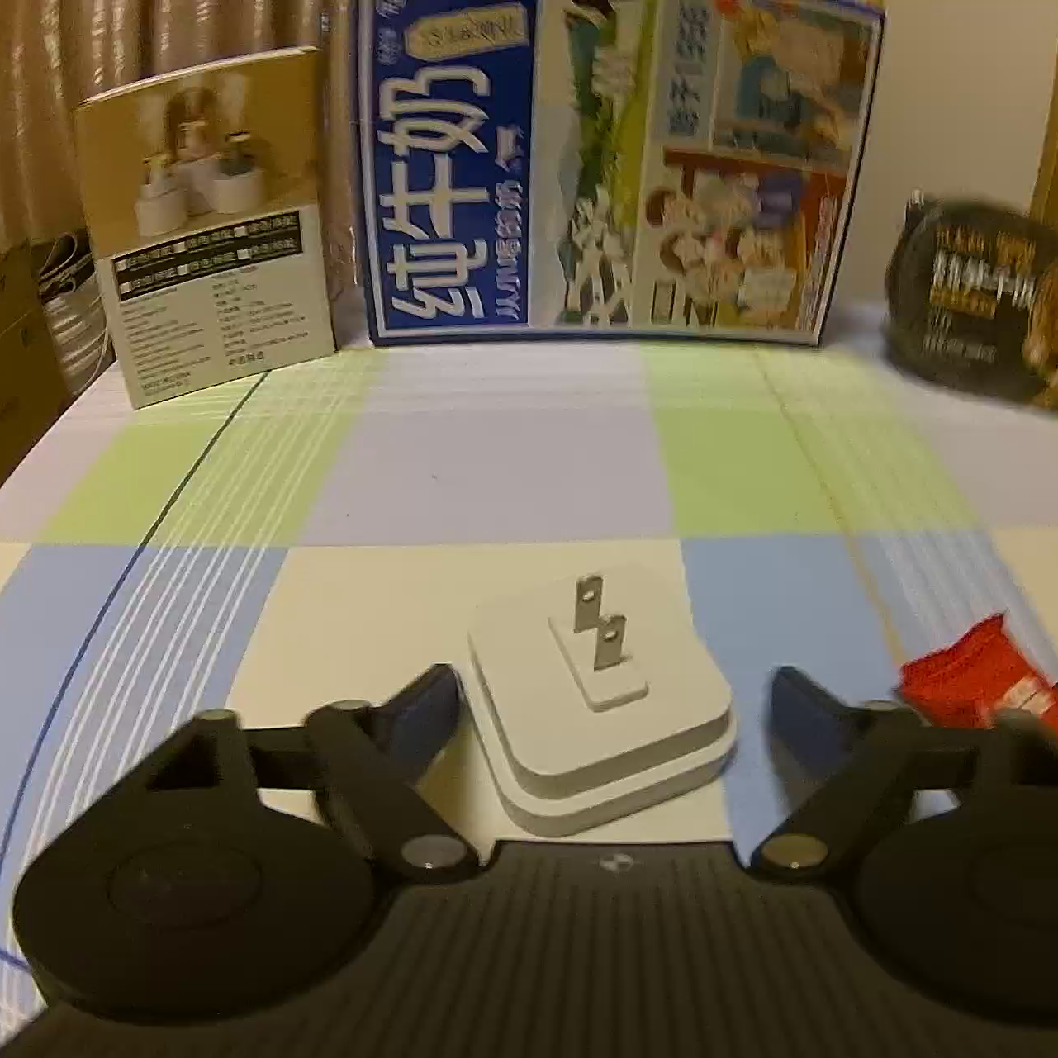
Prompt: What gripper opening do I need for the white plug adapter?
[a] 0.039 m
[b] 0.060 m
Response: [b]

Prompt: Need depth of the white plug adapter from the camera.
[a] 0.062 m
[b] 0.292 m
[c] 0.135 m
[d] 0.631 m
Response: [c]

